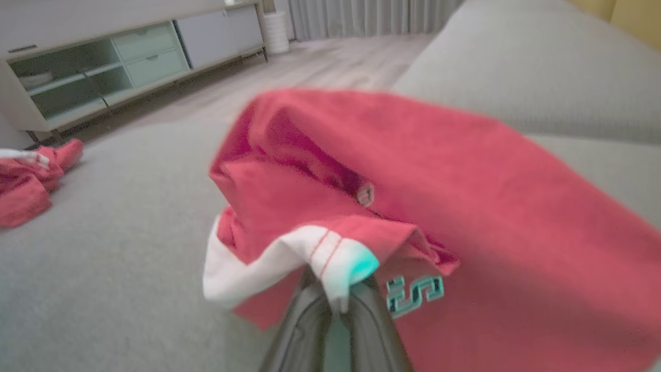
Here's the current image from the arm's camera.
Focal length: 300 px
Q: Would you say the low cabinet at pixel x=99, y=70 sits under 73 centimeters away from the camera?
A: No
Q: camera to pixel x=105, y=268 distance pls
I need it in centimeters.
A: Approximately 21.0 centimeters
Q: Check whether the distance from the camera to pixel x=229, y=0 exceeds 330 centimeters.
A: No
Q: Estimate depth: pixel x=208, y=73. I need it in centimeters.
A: Approximately 279.4 centimeters
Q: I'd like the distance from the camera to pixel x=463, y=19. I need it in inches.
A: Approximately 46.4 inches
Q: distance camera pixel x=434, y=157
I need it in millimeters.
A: Approximately 153 millimeters
